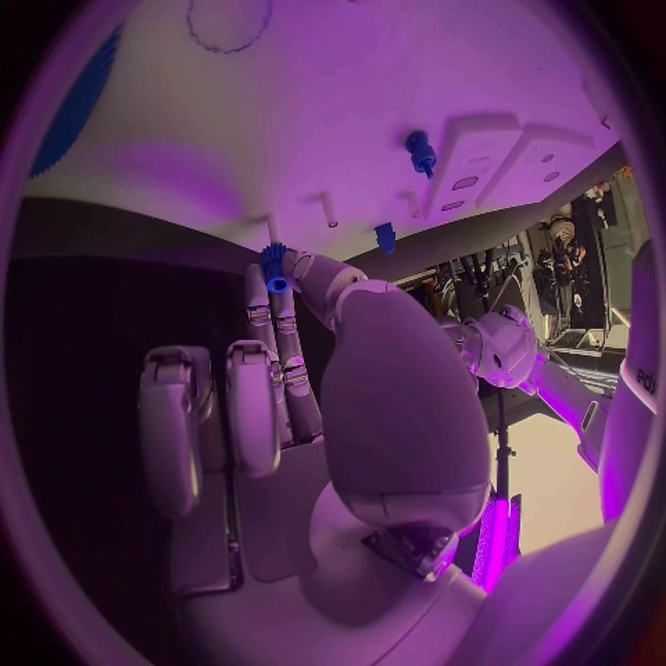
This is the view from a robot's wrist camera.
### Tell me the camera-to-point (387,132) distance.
7.5 cm

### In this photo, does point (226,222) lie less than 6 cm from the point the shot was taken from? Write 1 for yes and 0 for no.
0

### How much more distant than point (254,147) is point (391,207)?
8.7 cm

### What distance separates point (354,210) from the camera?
14.7 cm

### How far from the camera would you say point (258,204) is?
10.6 cm

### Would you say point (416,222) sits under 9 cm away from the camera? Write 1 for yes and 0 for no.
0

